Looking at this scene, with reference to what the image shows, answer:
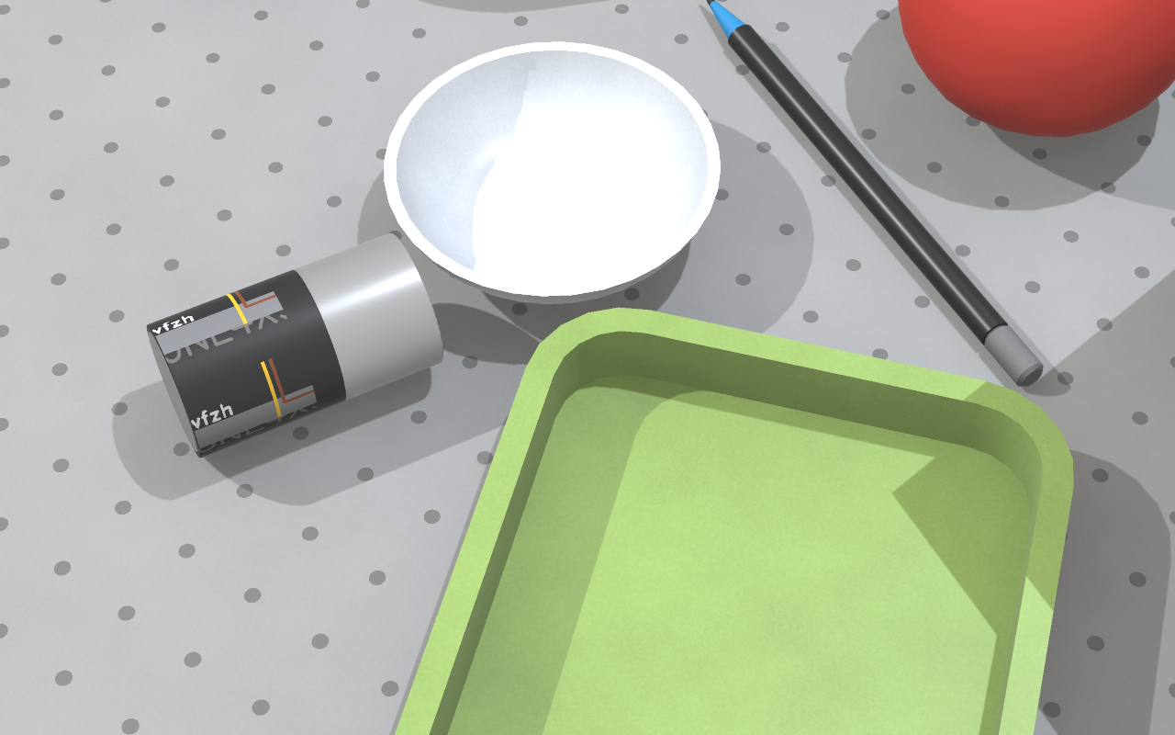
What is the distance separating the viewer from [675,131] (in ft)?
1.739

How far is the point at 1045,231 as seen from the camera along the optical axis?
0.528 meters

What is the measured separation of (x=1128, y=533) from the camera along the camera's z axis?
18.76 inches

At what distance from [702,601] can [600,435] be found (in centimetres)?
5.0

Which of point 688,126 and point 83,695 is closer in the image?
point 83,695

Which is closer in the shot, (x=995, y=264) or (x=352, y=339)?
(x=352, y=339)

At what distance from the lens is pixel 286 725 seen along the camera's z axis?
0.450 m

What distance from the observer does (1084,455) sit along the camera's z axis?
48.9 cm

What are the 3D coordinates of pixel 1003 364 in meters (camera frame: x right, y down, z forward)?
(0.099, -0.001, 0.499)

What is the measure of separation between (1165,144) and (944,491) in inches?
5.04

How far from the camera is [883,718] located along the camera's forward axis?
0.447 meters

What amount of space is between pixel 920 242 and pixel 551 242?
9.1 cm

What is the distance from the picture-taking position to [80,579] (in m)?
0.472

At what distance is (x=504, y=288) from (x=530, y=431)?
40mm

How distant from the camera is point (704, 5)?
22.69 inches

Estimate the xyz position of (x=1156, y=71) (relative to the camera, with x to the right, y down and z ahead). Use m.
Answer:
(0.138, -0.072, 0.508)

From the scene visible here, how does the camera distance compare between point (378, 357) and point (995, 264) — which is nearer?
point (378, 357)
